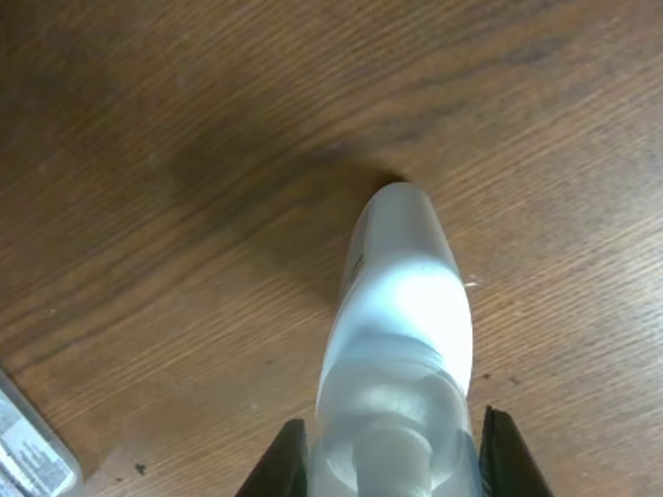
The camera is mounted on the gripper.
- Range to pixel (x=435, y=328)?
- Around 107 mm.
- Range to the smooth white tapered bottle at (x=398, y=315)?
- Around 106 mm.
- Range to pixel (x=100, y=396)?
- Around 244 mm.
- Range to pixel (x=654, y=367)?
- Around 201 mm.
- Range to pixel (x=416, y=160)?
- Around 193 mm.
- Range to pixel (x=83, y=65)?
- Around 203 mm.
